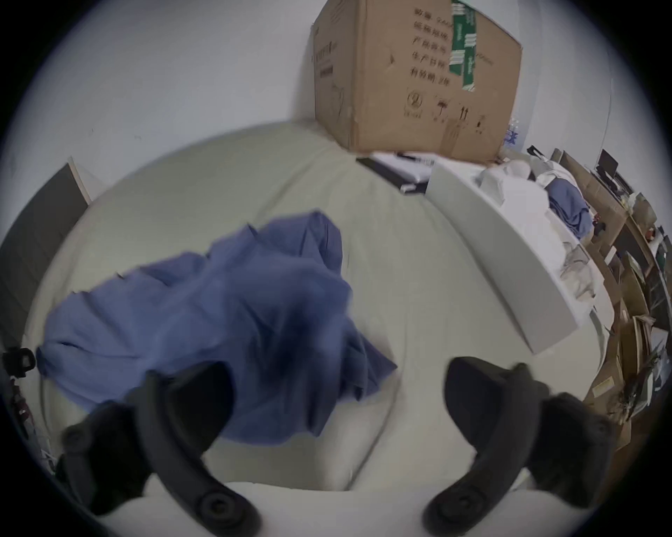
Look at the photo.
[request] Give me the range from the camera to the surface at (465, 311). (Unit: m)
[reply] Approximately 0.163m.
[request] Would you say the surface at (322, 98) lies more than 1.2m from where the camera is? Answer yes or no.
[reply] no
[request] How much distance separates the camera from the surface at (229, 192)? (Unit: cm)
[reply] Maybe 28.9cm.
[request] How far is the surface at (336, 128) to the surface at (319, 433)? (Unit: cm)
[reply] About 63.2cm.
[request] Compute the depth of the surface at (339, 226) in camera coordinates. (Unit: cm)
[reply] It's roughly 23.2cm from the lens.
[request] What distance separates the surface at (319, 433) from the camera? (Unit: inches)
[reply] 4.2in from the camera.
